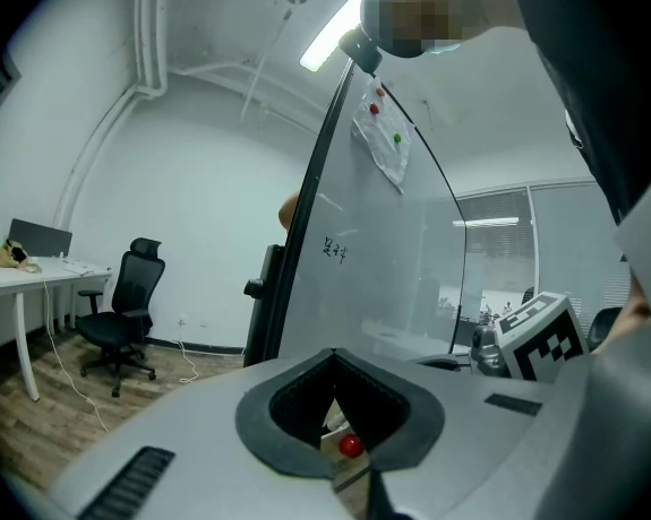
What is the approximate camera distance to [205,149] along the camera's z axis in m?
1.60

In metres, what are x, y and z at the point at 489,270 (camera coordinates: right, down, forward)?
(1.578, 0.091, 1.241)

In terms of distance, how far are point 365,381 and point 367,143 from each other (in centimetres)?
38.9

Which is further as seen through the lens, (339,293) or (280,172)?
(280,172)

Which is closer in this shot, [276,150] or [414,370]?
[414,370]

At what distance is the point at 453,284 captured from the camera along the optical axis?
0.75m

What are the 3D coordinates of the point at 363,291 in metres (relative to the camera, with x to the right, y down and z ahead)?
(0.071, 0.058, 0.306)

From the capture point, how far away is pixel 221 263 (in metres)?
1.82

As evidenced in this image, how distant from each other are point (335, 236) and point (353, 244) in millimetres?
42

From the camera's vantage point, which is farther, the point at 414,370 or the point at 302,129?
the point at 302,129

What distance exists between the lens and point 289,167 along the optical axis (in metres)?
2.27

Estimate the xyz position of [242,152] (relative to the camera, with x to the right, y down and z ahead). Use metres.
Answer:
(-1.059, -1.374, 1.878)

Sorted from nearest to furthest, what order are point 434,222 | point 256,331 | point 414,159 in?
point 256,331
point 414,159
point 434,222

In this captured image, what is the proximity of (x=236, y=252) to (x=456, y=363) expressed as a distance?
215.9 cm

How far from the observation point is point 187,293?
62.44 inches

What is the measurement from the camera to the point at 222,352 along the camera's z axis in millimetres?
1780

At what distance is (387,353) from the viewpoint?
14.55 inches

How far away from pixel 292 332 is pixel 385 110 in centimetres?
56.0

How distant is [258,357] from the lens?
0.18 m

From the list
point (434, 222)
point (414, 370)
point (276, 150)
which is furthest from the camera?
point (276, 150)

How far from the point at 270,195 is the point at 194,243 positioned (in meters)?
1.09

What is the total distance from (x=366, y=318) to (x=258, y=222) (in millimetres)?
2066

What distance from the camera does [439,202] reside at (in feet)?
1.92
